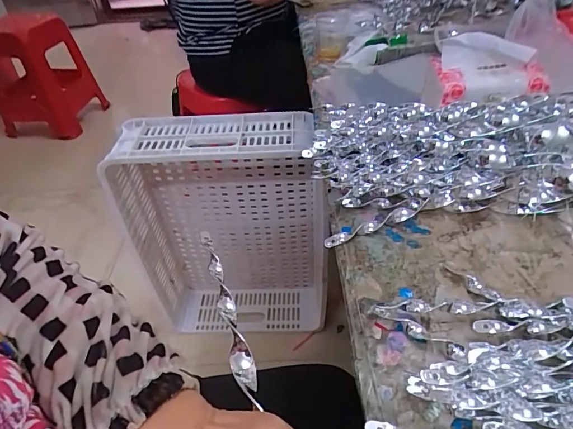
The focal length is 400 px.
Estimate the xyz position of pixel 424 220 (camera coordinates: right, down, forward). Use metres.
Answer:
(0.156, 0.007, 0.451)

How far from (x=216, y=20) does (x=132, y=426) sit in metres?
1.331

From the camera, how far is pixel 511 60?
1.769ft

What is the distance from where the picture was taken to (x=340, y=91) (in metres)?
0.878

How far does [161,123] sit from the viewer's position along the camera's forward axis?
813mm

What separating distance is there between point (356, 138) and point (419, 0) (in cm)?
101.7

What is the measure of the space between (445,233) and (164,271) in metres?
0.824

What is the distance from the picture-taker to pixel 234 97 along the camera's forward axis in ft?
3.991

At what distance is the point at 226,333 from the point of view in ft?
3.687

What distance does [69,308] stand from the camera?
26.4 cm

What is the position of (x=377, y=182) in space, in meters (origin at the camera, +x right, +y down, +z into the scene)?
(0.102, -0.036, 0.444)

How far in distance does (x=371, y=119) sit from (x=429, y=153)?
87mm

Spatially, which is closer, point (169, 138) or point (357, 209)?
point (357, 209)

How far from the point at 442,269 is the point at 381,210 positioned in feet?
0.324

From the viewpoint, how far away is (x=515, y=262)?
400 mm

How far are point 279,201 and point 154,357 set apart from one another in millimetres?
742

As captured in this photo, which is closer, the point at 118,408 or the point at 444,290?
the point at 118,408

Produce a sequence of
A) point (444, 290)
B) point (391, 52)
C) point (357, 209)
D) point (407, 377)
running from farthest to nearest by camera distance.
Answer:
point (391, 52) → point (357, 209) → point (444, 290) → point (407, 377)

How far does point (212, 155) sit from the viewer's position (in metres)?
0.722

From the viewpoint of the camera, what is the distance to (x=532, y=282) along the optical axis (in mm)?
379

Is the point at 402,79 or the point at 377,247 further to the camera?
the point at 402,79

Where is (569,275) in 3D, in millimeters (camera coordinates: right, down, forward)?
(271, 58, 384)

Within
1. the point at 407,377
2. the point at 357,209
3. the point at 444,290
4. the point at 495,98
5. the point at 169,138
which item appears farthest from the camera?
the point at 169,138
